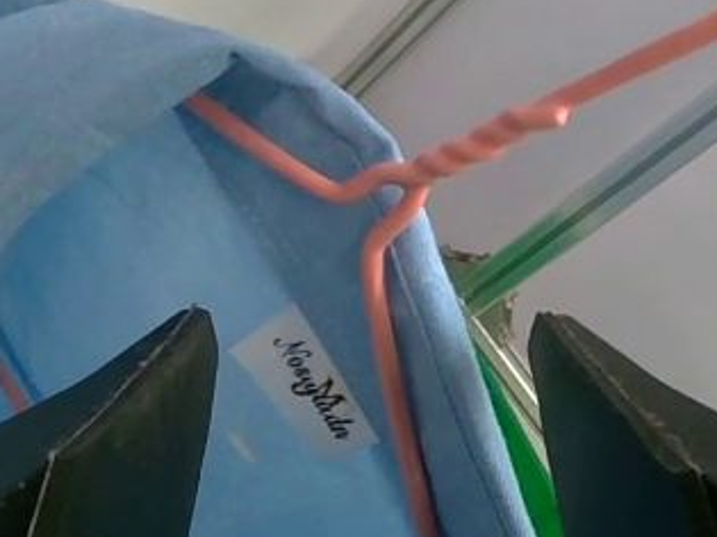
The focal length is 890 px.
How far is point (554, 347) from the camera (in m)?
0.13
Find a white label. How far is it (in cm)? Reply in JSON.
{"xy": [283, 353], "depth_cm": 18.0}
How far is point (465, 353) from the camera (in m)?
0.16
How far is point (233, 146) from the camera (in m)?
0.17
